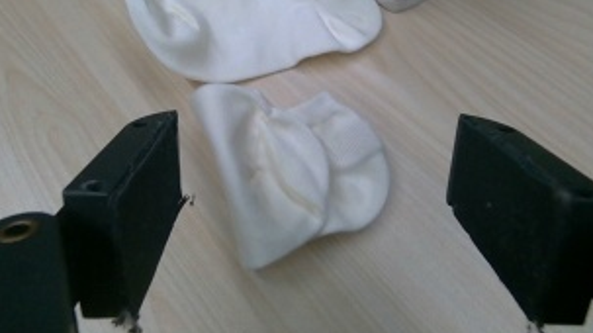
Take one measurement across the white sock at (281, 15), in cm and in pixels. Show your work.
Physical span ≈ 14.4 cm
Edge pixels: (142, 33), (377, 4)
Apparent span = √((377 - 142)² + (33 - 4)²) = 237 px
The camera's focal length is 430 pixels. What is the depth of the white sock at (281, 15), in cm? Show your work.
Distance from the camera = focal length × physical span / apparent span = 430 × 14.4 / 237 = 26.1 cm
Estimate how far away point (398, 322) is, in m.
0.187
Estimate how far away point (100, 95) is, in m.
0.243
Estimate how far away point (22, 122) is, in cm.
23.5
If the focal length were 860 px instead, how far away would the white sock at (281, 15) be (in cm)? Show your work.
Distance from the camera = focal length × physical span / apparent span = 860 × 14.4 / 237 = 52.3 cm
